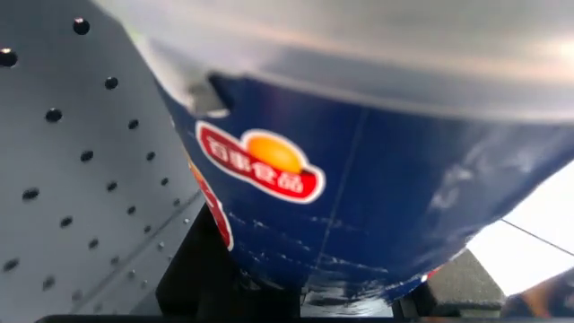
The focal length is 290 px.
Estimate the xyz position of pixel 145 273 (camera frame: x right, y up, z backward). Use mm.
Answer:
(-93, -71, -192)

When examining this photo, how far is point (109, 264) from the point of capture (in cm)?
16.2

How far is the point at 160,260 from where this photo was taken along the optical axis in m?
0.201

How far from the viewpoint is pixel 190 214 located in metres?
0.205

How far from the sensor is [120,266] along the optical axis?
16.8 cm

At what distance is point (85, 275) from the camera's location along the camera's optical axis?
154mm

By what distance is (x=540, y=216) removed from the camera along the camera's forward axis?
256 millimetres

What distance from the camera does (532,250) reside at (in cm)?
23.6

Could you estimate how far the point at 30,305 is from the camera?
0.137m

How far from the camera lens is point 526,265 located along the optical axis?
0.229 m

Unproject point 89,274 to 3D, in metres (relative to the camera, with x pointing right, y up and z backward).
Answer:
(-0.106, -0.059, -0.155)

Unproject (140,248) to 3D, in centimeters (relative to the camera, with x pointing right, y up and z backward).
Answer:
(-8.8, -5.0, -17.5)
